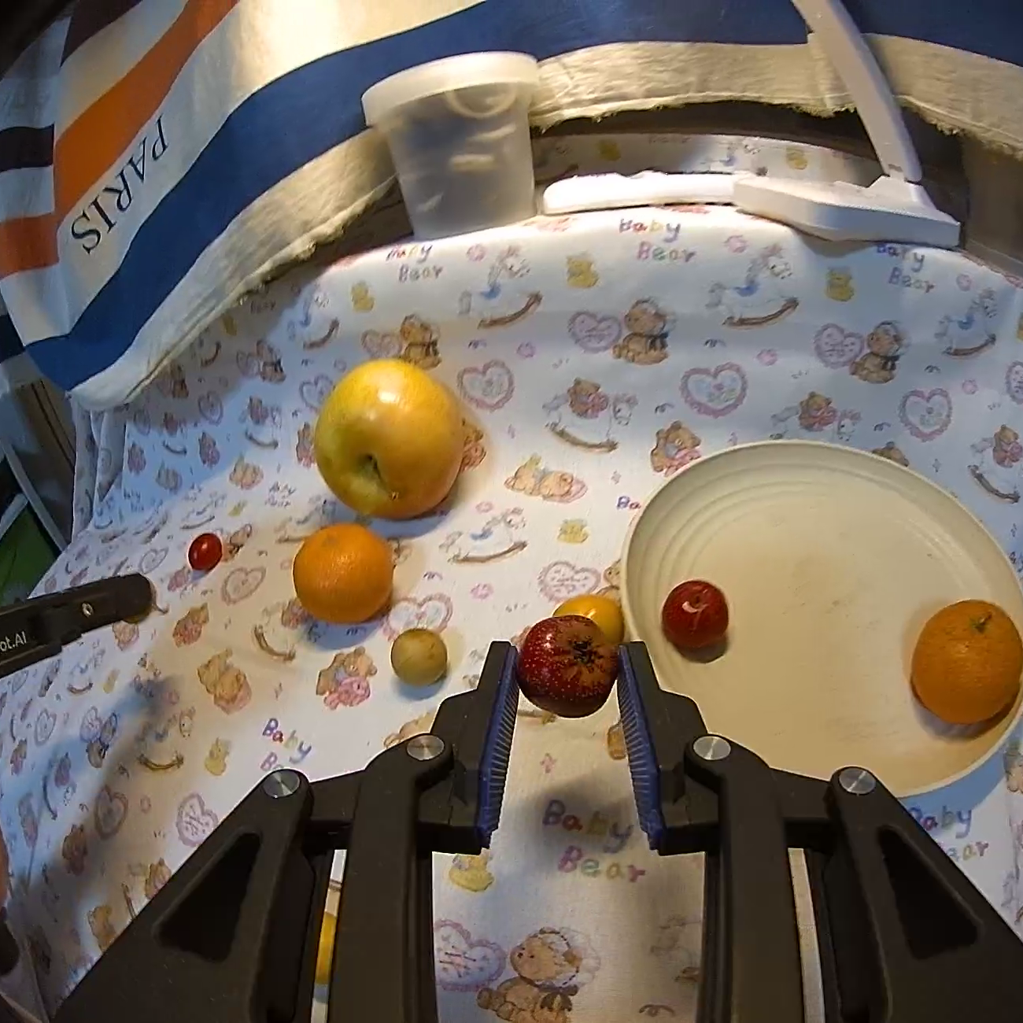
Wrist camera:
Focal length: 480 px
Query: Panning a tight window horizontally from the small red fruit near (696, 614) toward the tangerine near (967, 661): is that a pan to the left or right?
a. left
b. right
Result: b
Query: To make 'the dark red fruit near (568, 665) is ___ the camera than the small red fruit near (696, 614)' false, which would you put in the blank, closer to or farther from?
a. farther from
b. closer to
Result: a
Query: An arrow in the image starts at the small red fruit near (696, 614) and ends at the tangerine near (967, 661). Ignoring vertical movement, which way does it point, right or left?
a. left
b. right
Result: b
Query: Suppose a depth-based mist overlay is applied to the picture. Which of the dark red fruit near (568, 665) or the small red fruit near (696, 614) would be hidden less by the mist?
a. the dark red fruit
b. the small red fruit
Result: a
